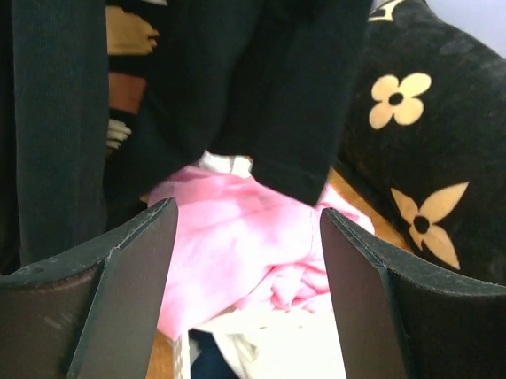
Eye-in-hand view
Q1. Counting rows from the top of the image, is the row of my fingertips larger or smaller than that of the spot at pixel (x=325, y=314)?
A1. Smaller.

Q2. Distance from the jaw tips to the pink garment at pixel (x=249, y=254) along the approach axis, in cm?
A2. 5.1 cm.

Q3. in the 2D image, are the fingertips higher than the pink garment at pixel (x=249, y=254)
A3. Yes.

